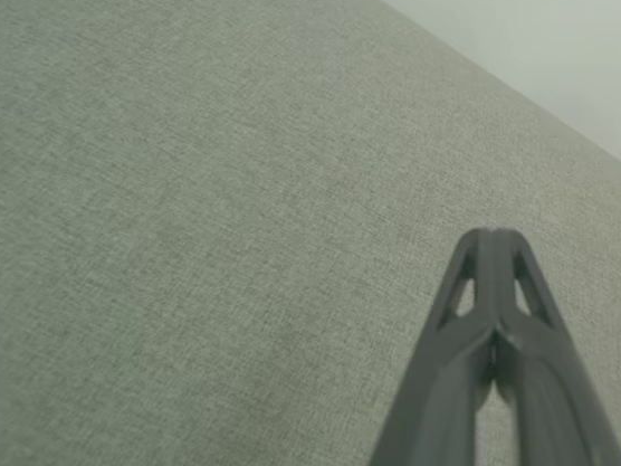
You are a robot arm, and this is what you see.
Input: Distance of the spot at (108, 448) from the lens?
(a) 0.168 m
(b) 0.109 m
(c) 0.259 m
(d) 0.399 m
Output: a
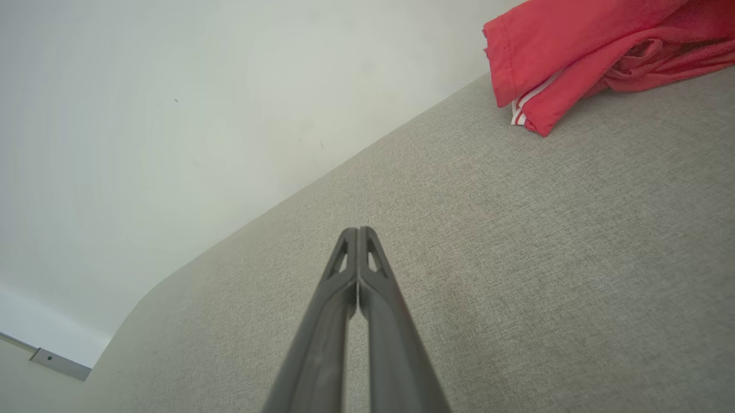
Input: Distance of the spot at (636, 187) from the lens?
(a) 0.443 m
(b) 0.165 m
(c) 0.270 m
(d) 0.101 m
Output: b
